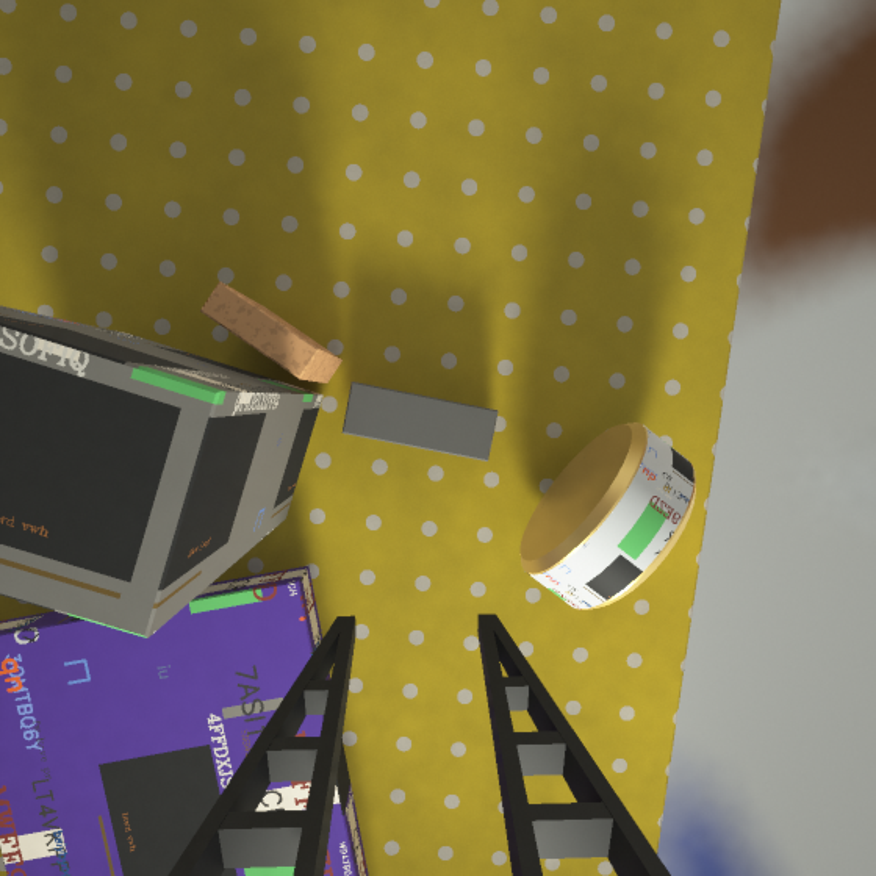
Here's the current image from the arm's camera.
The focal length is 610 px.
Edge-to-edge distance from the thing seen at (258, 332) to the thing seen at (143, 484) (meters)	0.006
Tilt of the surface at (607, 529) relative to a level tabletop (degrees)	6
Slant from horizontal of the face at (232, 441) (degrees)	90
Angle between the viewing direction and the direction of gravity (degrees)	4
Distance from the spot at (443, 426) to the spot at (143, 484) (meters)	0.154
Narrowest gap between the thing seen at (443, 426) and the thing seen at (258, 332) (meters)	0.013
